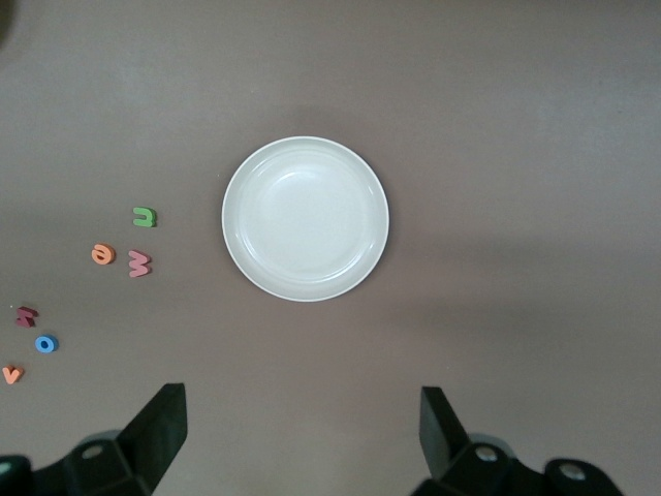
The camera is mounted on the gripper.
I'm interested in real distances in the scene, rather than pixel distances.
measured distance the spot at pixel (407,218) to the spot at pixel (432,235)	4 centimetres
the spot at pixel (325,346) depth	54 centimetres
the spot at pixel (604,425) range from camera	55 centimetres
